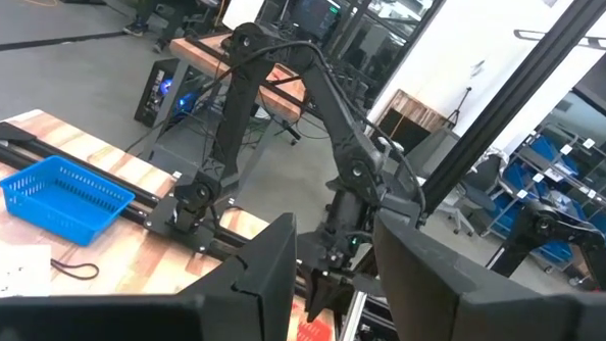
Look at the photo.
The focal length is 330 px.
What's the difference between how far the spot at pixel (144, 70) is and how far the spot at pixel (191, 200) is from the camera? In m, please. Format: JSON
Answer:
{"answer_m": 2.72}
What's the depth to the spot at pixel (208, 117)? In m, please. Format: JSON
Answer:
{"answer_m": 2.79}
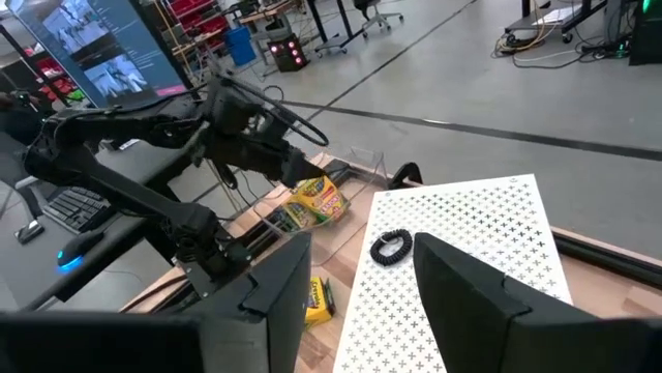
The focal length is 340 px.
What's the depth to the spot at pixel (303, 349)? In m, please. Format: JSON
Answer:
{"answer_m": 0.52}
